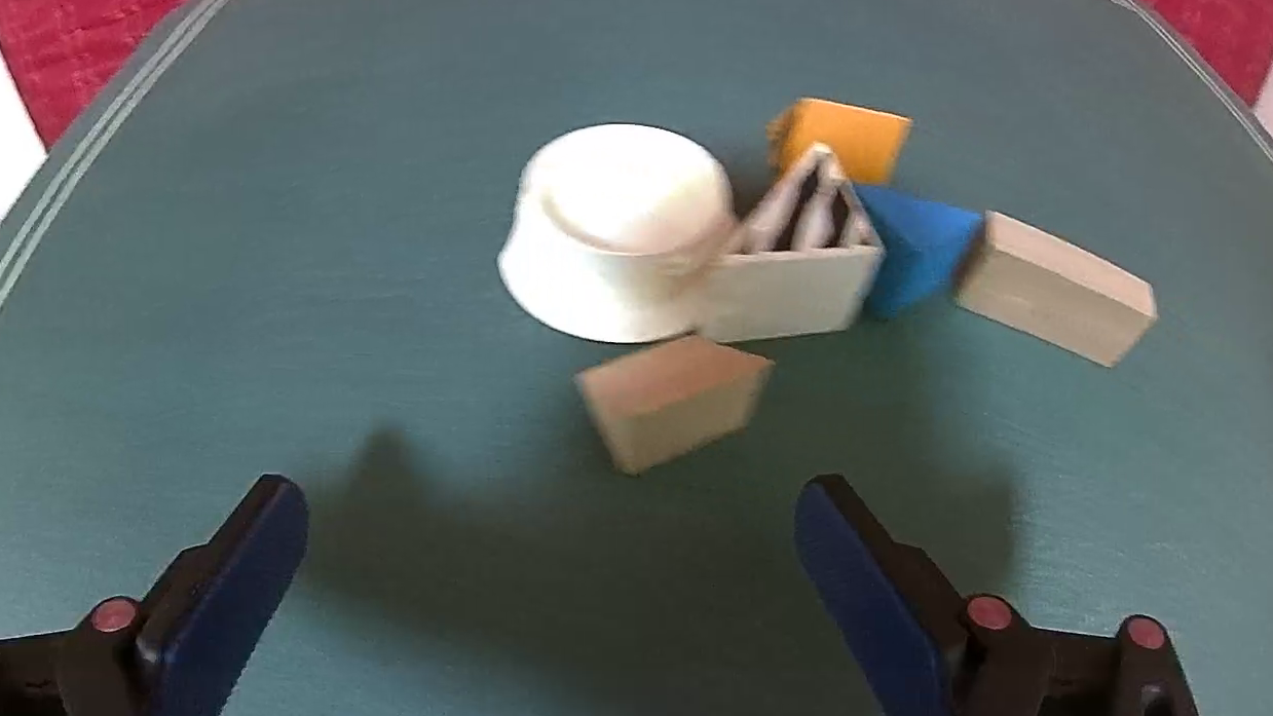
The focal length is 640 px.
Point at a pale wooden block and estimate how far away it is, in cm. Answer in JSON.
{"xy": [1027, 279], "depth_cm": 13.2}
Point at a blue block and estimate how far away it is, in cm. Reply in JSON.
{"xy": [925, 238], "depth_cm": 13.2}
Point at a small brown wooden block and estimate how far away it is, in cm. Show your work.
Position in the image: (657, 405)
Opposite edges: (597, 428), (761, 357)
Apparent size = √((761 - 597)² + (428 - 357)²) = 179 px
Real size ≈ 3.7 cm
Depth = focal length × real size / apparent size = 640 × 3.7 / 179 = 13.2 cm
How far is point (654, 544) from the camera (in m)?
0.123
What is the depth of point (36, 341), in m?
0.169
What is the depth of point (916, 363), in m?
0.144
